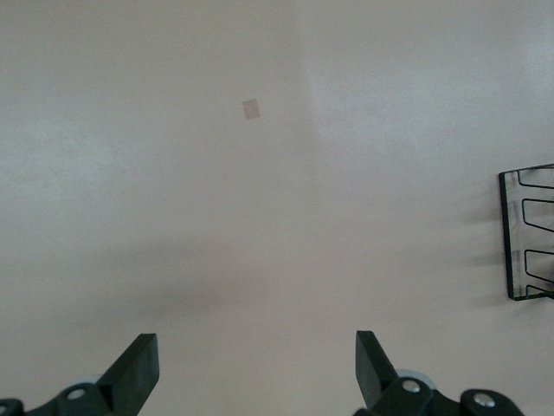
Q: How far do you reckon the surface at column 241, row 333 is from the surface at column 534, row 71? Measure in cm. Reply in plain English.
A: They're about 65.8cm apart.
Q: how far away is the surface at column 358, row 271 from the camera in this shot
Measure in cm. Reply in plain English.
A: I'd say 57.9cm.
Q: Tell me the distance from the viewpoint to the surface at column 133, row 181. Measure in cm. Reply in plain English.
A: 55.5cm from the camera.
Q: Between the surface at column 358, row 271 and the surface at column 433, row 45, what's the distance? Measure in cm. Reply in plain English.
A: About 39.1cm apart.
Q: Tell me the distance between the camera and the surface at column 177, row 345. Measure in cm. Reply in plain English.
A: The camera is 58.9cm from the surface at column 177, row 345.
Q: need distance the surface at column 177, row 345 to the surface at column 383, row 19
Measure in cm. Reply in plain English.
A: I get 64.6cm.
